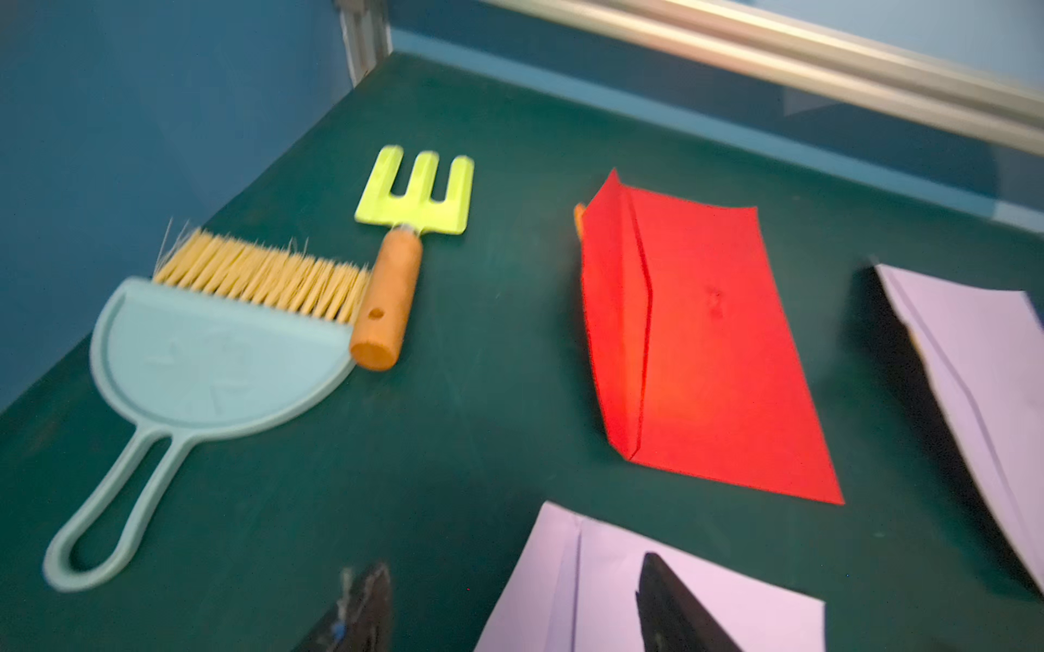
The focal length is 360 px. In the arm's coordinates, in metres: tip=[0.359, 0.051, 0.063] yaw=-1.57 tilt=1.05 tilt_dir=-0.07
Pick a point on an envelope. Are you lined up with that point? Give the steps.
Envelope: at (567, 607)
Where the gripper would land if it went straight down: (496, 578)
Error right in the image ~ 0.028 m
Error up in the image ~ -0.009 m
Image right, in the arm's axes = (cos(yaw), sin(yaw)) = (cos(-1.57), sin(-1.57)) = (0.001, -1.000)
Image up, in the arm's axes = (-sin(yaw), cos(yaw)) = (1.000, 0.001)
Move = error right * image right + error up * image up = 0.028 * (0.001, -1.000) + (-0.009) * (1.000, 0.001) = (-0.009, -0.028) m
New position = tip + move = (0.359, 0.051) + (-0.009, -0.028) = (0.350, 0.023) m
Distance to move = sqrt((-0.009)**2 + (-0.028)**2) = 0.029 m
Lined up (within 0.02 m)? 0.029 >= 0.02, so no
